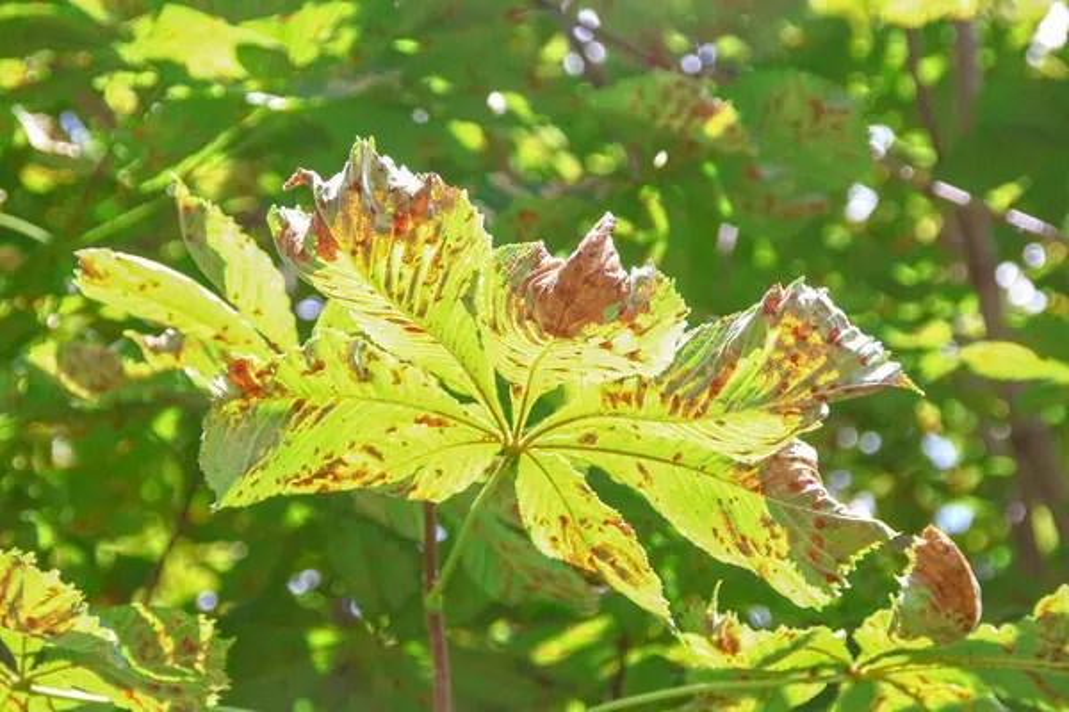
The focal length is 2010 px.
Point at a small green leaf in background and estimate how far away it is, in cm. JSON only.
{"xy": [237, 267], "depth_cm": 64.4}
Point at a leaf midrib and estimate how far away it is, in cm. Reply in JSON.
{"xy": [706, 476], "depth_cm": 56.3}
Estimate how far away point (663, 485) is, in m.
0.569
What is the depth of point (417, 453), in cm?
56.9
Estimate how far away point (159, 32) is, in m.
0.852
